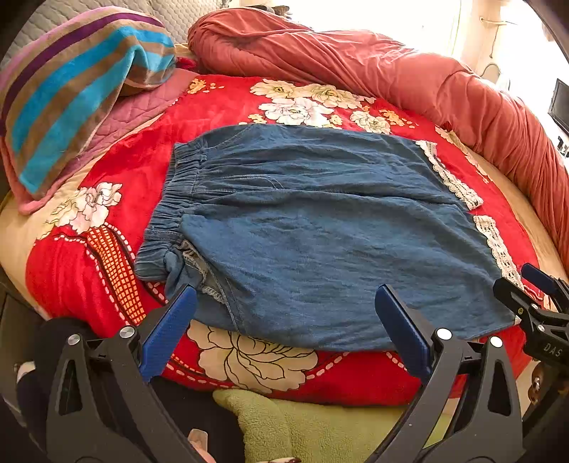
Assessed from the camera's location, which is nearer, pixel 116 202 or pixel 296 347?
pixel 296 347

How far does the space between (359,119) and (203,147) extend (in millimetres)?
352

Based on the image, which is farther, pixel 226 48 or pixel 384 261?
pixel 226 48

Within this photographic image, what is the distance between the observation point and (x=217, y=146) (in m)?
0.289

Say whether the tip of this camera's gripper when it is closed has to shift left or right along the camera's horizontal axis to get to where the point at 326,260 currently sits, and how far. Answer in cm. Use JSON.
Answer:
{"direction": "right", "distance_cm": 3.7}

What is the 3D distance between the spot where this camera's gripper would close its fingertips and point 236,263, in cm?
4.6

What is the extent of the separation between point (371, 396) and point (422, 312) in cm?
8.7

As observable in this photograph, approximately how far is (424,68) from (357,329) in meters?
0.798

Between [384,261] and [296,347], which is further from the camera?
[384,261]

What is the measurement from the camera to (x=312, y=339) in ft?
0.463

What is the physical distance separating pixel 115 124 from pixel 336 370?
583 mm

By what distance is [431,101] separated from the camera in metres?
0.494

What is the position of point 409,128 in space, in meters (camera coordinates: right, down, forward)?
(0.326, -0.258, 0.461)

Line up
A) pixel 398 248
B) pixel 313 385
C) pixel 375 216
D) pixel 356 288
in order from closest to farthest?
pixel 313 385 → pixel 356 288 → pixel 398 248 → pixel 375 216

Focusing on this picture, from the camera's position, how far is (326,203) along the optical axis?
0.232 metres

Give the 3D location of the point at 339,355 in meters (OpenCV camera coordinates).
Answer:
(0.043, 0.099, 0.146)

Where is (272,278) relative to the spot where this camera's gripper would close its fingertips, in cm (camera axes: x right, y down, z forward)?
(-0.8, 0.4, 3.4)

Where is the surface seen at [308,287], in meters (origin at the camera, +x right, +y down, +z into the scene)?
(0.020, 0.047, 0.169)

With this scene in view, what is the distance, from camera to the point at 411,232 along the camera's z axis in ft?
0.721

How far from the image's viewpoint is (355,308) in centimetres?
16.1

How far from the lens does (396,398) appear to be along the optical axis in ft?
0.436

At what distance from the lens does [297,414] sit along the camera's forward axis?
0.120 m

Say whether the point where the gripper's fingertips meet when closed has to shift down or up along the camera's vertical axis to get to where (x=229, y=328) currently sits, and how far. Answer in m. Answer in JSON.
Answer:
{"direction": "down", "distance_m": 0.038}

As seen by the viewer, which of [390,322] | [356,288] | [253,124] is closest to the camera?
[390,322]

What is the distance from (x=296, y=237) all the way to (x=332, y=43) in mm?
697

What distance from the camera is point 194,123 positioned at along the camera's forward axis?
1.119 feet

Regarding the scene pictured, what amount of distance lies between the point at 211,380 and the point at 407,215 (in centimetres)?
26.4
